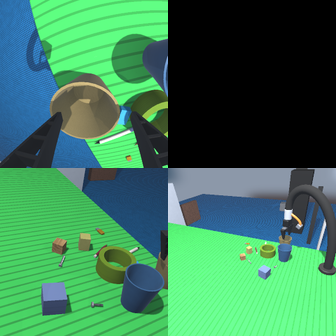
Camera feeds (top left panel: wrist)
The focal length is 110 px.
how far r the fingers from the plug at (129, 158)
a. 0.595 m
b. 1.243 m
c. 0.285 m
c
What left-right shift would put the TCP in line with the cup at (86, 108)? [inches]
Left: 0.7 in
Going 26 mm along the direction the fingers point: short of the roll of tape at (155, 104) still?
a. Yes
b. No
a
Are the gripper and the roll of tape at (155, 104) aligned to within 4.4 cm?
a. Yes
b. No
b
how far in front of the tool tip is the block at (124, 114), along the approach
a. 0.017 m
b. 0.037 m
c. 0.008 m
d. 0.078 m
d
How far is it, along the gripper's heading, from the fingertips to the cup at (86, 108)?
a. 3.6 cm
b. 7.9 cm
b
